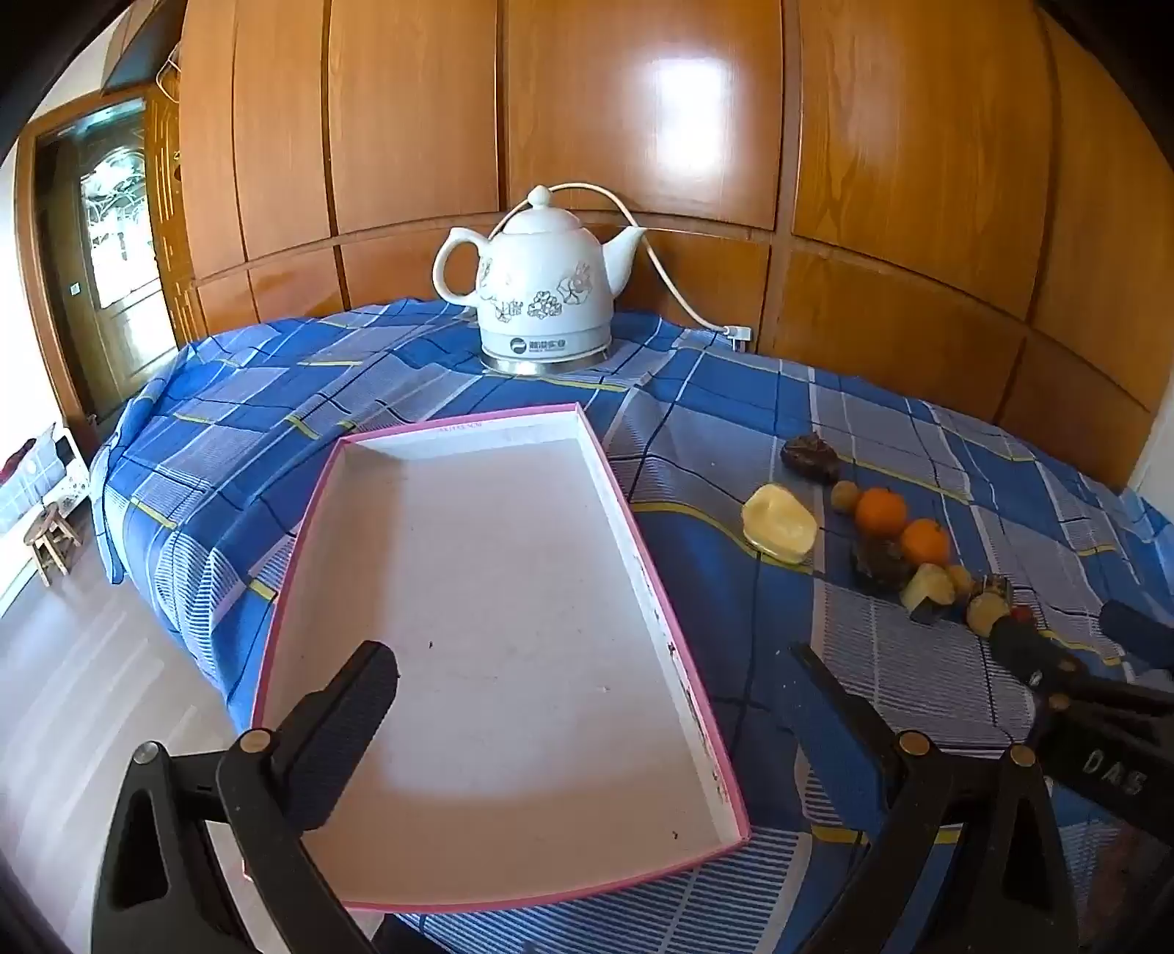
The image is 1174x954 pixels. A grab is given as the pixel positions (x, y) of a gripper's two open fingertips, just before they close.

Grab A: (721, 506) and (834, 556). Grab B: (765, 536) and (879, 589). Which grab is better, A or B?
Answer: A

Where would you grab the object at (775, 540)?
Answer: [[723, 507], [830, 567]]

